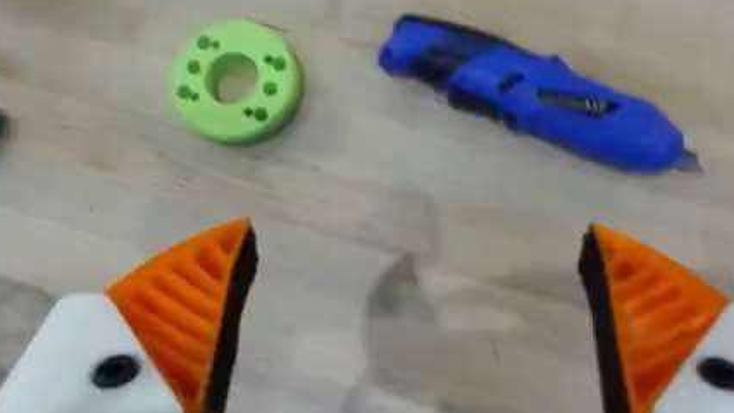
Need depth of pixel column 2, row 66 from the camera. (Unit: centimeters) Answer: 48.8
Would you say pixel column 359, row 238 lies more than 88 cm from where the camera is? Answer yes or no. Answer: No
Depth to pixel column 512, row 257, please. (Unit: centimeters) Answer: 41.9
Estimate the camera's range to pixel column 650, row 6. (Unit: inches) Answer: 17.0
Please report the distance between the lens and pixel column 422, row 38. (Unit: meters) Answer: 0.413
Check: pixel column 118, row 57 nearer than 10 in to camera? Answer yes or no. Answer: No
